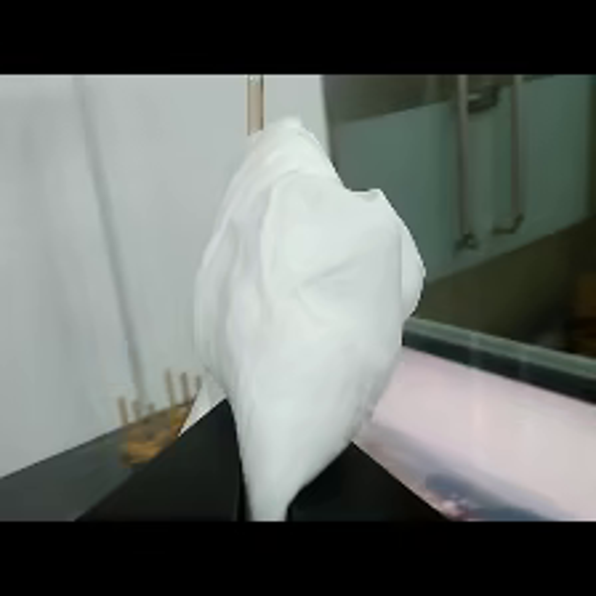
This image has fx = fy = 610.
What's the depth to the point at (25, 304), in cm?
Roughly 94.9 centimetres.
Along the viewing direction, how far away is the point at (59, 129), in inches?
Roughly 35.5 inches.
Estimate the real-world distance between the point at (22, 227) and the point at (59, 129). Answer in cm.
Roughly 15.6 centimetres.
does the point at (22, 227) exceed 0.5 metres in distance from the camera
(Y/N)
Y.
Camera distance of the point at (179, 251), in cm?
Roughly 105.4 centimetres.
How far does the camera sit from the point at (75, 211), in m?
Roughly 0.946 metres.
